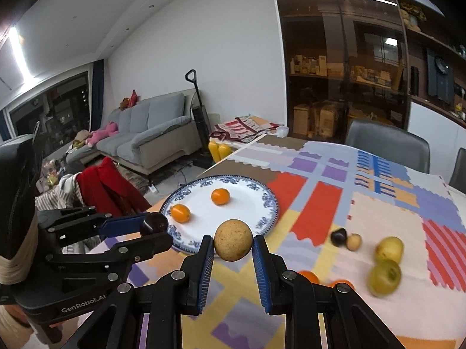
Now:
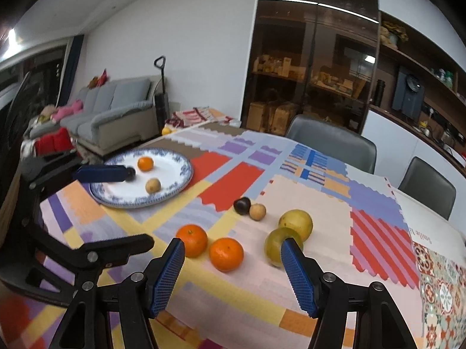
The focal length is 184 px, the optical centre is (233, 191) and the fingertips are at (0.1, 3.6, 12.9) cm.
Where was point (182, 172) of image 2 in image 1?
[265, 202]
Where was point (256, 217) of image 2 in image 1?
[353, 248]
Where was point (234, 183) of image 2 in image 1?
[320, 209]
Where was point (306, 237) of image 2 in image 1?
[400, 262]
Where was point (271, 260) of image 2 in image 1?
[375, 292]
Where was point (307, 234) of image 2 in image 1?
[400, 259]
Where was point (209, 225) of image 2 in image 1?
[312, 264]
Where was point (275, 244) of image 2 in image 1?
[382, 278]
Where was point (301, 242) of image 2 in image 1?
[399, 270]
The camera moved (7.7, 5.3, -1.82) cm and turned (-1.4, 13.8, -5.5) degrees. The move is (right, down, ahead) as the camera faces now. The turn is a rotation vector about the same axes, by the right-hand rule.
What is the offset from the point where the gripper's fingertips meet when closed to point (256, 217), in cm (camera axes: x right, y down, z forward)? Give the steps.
Match in image 1: (353, 248)
Lens distortion: too large to triangulate
Depth ~ 27.4 cm
Right of the camera = (x - centre x) * depth / focal length = (256 - 233) * 27.4 / 184 = 3.4 cm
Down from the camera = (y - centre y) * depth / focal length = (217 - 191) * 27.4 / 184 = 3.9 cm
Offset = (right, down, depth) - fingertips = (3.4, 3.9, 27.4) - (0.1, 3.6, 12.9) = (3.3, 0.3, 14.5) cm
Between the fingers? no
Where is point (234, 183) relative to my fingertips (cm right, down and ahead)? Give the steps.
Match in image 1: (320, 209)
Lens distortion: too large to triangulate
Depth ~ 36.0 cm
Right of the camera = (x - centre x) * depth / focal length = (234 - 233) * 36.0 / 184 = 0.2 cm
Down from the camera = (y - centre y) * depth / focal length = (183 - 191) * 36.0 / 184 = -1.6 cm
Offset = (right, down, depth) - fingertips = (0.2, -1.6, 36.0) - (0.1, 3.6, 12.9) = (0.1, -5.2, 23.1) cm
Between the fingers? no
